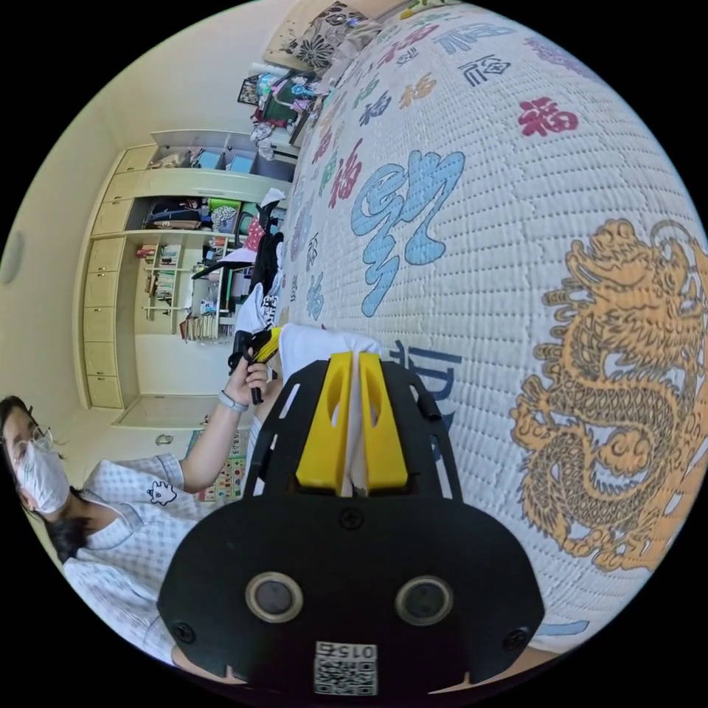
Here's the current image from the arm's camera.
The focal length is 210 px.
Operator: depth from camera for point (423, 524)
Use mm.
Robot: 42
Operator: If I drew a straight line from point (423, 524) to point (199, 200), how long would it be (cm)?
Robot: 286.9
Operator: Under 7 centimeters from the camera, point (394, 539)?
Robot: yep
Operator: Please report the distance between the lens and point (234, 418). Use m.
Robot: 0.414
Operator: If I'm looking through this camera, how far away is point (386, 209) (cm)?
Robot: 15.4
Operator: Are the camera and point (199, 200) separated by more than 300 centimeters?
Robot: nope
